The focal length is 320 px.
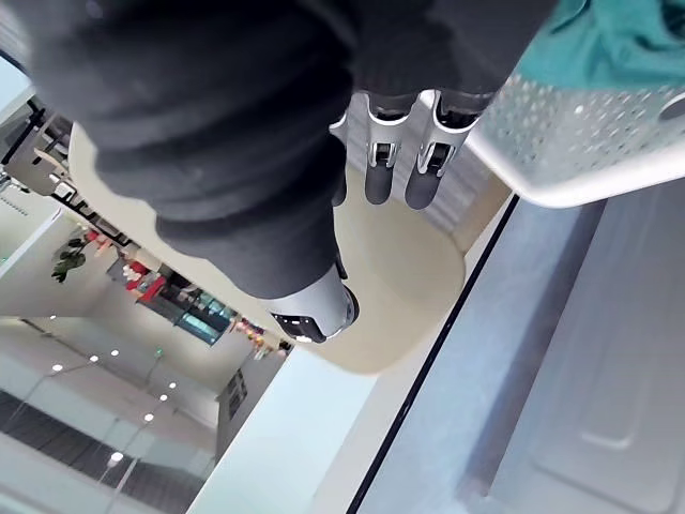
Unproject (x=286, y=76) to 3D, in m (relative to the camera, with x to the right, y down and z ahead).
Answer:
(-0.008, -0.030, 0.051)

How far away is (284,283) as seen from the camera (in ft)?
0.254

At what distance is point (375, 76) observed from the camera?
73 millimetres

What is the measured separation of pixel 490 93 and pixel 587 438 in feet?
1.060

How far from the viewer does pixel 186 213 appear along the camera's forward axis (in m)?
0.064

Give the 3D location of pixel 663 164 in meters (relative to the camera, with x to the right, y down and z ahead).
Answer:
(0.153, -0.049, 0.148)

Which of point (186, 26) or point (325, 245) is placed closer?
point (186, 26)

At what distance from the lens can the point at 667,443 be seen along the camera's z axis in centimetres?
22.7

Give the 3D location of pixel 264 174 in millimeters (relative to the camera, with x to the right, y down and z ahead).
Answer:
(-13, -18, 60)

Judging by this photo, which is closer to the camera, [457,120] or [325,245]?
[325,245]

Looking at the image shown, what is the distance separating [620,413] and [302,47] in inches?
14.23

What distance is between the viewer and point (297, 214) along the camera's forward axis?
0.209 feet

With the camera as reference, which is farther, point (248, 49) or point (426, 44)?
point (426, 44)

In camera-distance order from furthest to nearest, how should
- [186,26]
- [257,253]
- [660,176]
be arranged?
[660,176] > [257,253] > [186,26]

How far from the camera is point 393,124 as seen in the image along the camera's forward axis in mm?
138

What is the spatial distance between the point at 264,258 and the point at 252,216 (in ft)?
0.035

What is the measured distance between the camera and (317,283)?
0.272ft

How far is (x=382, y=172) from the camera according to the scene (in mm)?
178

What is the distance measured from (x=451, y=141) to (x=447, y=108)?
2.2 centimetres

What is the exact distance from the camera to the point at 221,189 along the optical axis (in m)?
0.061

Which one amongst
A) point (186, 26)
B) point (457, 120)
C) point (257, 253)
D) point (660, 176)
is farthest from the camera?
point (660, 176)
